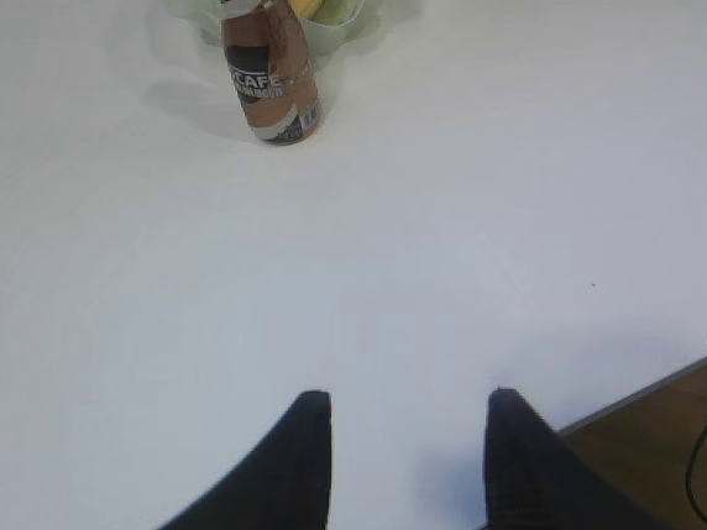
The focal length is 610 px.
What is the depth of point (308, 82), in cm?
44.5
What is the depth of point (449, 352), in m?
0.370
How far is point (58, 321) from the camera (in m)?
0.400
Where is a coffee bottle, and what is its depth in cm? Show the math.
Pixel: (265, 43)
Edges: (231, 76), (308, 59)
Apparent size = √((308 - 231)² + (76 - 59)²) = 79 px
Actual size ≈ 5.5 cm
Distance = focal length · actual size / apparent size = 610 · 5.5 / 79 = 42.5 cm
